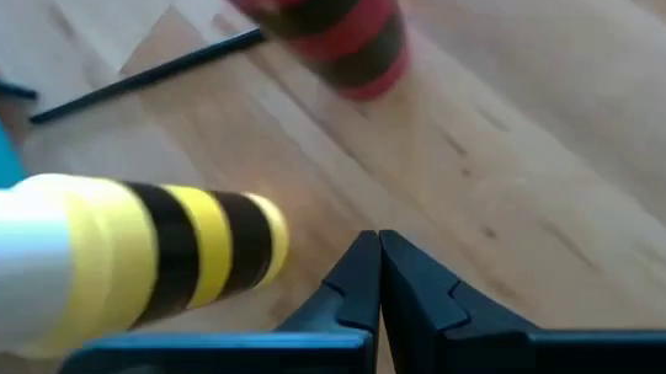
> Estimate how far from the lens the surface at 264,268 is.
The estimated depth of the surface at 264,268 from the camera is 0.125 m.
> Estimate how far from the lens the surface at 585,215 is.
The estimated depth of the surface at 585,215 from the camera is 0.111 m.
> Estimate how far from the lens the surface at 521,300 is.
The estimated depth of the surface at 521,300 from the camera is 0.115 m.
> Estimate how far from the lens the surface at 17,330 is.
The estimated depth of the surface at 17,330 from the camera is 0.066 m.
> Estimate how far from the lens the surface at 559,277 is.
The estimated depth of the surface at 559,277 from the camera is 0.113 m.
> Estimate how far from the lens the surface at 367,166 is.
The estimated depth of the surface at 367,166 from the camera is 0.133 m.
